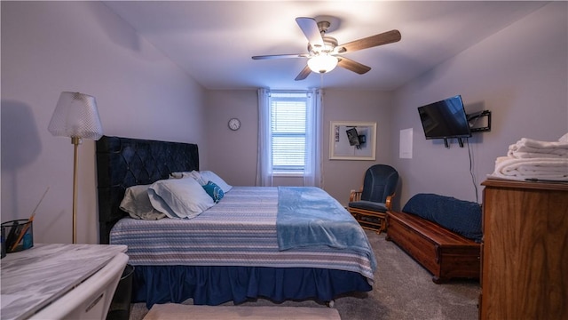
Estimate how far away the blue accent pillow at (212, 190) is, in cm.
253.1
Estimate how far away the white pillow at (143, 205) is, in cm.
188.3
